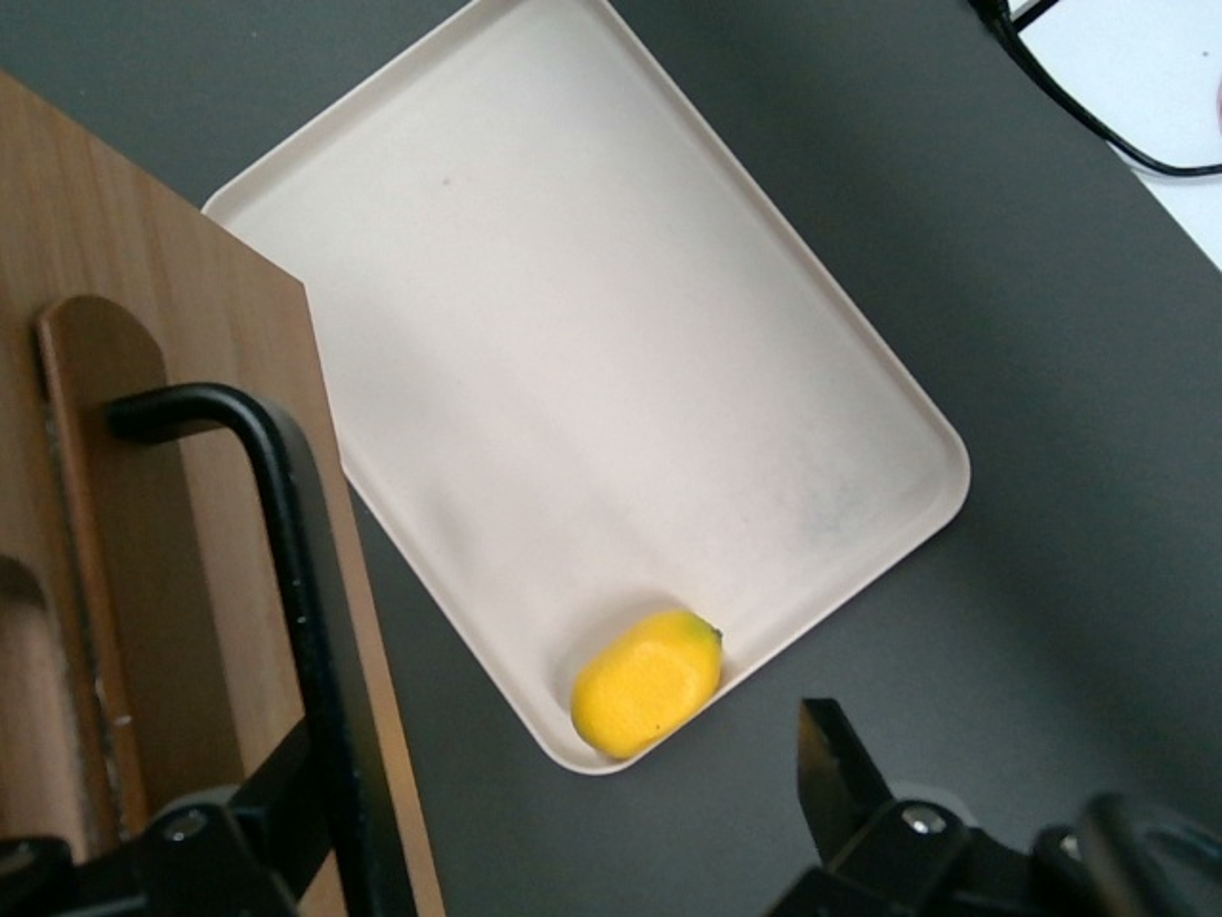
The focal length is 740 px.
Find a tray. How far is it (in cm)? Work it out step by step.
Pixel: (617, 405)
Edges: (367, 82), (787, 643)
Span in pixels = √((787 - 367)² + (643 - 82)²) = 701 px
Physical span ≈ 38.5 cm
Distance = focal length · physical span / span in pixels = 740 · 38.5 / 701 = 40.6 cm
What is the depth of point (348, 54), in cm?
41.7
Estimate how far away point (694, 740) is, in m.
0.388
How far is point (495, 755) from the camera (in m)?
0.391
